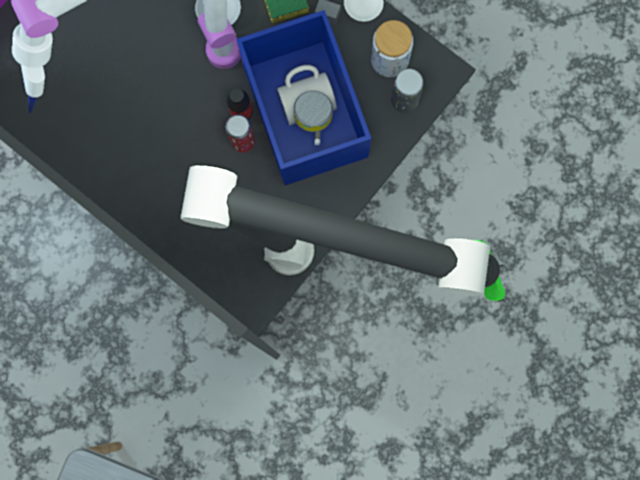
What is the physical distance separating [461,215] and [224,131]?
106.3cm

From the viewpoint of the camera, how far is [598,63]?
3.162 meters

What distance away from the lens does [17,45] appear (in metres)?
1.833

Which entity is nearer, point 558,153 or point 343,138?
point 343,138

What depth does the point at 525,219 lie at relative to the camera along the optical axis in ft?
10.129

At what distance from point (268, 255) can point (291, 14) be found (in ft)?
1.964

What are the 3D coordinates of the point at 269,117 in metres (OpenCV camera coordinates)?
(-0.115, -0.279, 2.274)

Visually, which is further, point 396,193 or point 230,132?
point 396,193

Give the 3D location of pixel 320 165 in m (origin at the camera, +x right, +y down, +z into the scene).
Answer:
(0.001, -0.162, 2.174)

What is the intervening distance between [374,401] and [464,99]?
3.232 feet

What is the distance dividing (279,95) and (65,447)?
1395 millimetres

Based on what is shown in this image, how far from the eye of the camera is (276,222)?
5.640 ft

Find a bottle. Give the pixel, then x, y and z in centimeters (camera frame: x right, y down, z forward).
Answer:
(239, 103), at (-17.5, -29.7, 216.9)

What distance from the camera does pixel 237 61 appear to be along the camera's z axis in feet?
7.506

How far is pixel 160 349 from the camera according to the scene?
9.968 feet

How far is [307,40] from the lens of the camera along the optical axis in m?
2.255

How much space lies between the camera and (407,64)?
2.265 meters

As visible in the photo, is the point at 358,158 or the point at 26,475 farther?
the point at 26,475
